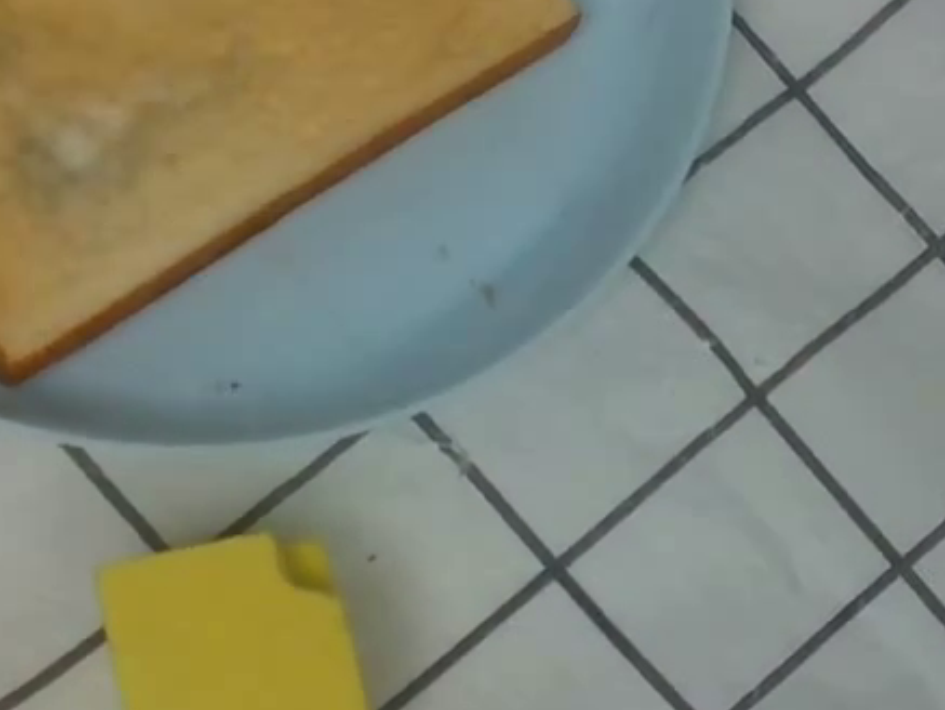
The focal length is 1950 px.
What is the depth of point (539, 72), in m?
0.357
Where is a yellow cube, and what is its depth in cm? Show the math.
Location: (228, 620)
Opposite edges: (121, 694), (351, 644)
Size in pixels = √((351 − 121)² + (694 − 644)²) = 235 px
Real size ≈ 3.4 cm
Depth = focal length × real size ÷ size in pixels = 1950 × 3.4 ÷ 235 = 28.2 cm
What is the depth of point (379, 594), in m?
0.334
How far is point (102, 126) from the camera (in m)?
0.320
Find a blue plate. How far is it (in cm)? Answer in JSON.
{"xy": [401, 284], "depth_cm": 34.4}
